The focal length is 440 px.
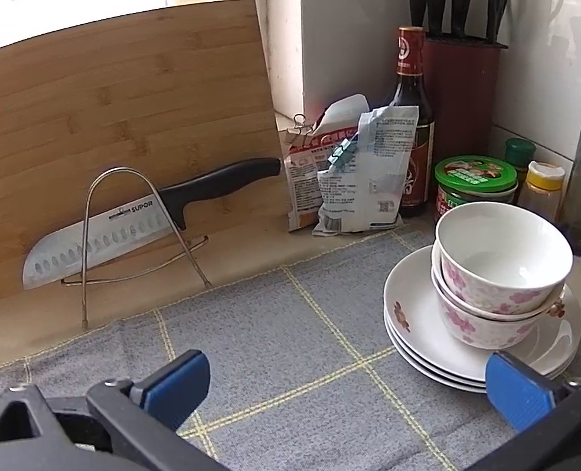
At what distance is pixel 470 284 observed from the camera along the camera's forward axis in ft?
0.93

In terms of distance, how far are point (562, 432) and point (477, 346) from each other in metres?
0.28

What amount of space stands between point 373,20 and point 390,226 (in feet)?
0.92

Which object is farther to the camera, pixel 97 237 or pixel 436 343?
pixel 97 237

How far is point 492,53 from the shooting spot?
487 mm

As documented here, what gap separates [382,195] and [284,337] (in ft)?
0.70

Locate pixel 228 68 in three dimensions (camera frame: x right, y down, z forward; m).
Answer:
(-0.070, -0.179, 0.447)

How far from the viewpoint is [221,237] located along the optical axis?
1.808ft

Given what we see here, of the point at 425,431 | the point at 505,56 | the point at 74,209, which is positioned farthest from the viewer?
the point at 505,56

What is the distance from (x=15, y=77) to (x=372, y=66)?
1.465 feet

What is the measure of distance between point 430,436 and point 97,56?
0.46m

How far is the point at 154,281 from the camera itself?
48.0cm

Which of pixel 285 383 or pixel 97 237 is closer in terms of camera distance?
pixel 285 383

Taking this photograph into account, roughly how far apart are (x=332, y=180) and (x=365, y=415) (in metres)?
0.28

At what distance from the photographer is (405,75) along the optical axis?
480 millimetres

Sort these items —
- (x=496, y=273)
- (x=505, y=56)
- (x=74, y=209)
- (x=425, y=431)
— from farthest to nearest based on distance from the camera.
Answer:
(x=505, y=56) → (x=74, y=209) → (x=496, y=273) → (x=425, y=431)

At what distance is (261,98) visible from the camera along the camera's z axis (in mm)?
465

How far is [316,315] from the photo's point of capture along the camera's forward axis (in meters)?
0.42

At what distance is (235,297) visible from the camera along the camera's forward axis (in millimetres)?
451

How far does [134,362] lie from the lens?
37.9 cm

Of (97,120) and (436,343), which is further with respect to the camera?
(97,120)

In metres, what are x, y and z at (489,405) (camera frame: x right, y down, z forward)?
(0.157, 0.137, 0.307)

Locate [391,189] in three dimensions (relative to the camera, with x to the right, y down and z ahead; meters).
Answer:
(0.119, -0.055, 0.508)
